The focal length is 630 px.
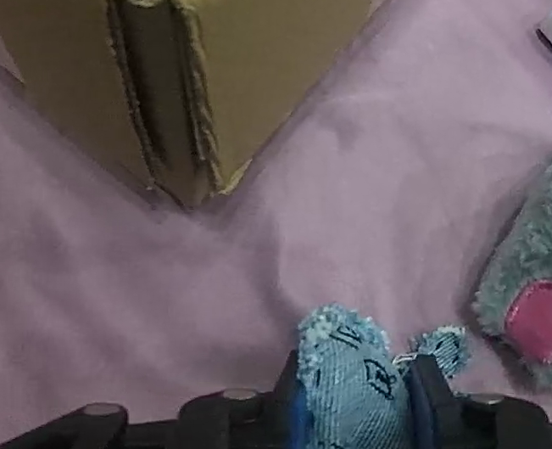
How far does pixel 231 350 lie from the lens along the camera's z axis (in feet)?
0.515

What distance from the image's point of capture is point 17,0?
0.101 meters

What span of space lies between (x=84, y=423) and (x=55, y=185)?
8.9 centimetres

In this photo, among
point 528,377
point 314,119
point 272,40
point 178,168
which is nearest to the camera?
point 272,40

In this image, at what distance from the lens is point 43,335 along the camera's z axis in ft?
0.503

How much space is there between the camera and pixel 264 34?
0.109 metres

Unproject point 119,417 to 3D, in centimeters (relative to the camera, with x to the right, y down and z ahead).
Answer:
(-2.6, 3.0, 9.6)

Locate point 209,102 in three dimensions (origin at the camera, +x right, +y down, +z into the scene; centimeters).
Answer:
(-1.2, -2.1, 10.7)

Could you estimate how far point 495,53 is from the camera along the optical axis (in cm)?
18.9

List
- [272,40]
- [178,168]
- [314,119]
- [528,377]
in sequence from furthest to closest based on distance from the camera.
[314,119]
[528,377]
[178,168]
[272,40]

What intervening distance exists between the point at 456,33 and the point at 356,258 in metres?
0.082

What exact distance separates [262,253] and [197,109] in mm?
66

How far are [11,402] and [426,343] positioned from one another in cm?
10.5

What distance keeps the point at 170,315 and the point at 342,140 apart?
68 mm

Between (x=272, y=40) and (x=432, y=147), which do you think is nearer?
(x=272, y=40)

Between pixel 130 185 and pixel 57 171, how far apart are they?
21 millimetres

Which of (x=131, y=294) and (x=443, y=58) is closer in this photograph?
(x=131, y=294)

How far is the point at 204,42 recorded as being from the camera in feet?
0.296

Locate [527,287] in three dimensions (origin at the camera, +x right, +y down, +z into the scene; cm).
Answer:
(6.0, 1.5, 14.3)

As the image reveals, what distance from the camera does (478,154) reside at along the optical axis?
17.8cm

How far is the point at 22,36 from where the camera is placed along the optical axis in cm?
11.5

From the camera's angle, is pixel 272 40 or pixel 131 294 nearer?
pixel 272 40

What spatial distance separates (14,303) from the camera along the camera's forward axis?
0.511ft
